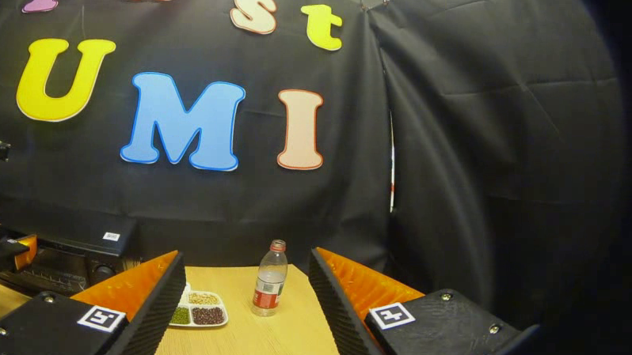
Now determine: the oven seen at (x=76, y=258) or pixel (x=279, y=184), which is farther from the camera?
Pixel (x=279, y=184)
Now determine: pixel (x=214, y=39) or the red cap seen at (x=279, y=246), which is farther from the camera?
Pixel (x=214, y=39)
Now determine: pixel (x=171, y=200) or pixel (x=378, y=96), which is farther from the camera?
Pixel (x=378, y=96)
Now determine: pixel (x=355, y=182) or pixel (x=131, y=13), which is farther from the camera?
Pixel (x=355, y=182)
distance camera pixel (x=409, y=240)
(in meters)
0.967 m
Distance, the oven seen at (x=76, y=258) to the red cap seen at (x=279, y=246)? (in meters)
0.388 m
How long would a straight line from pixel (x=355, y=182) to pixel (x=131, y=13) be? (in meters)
1.054 m
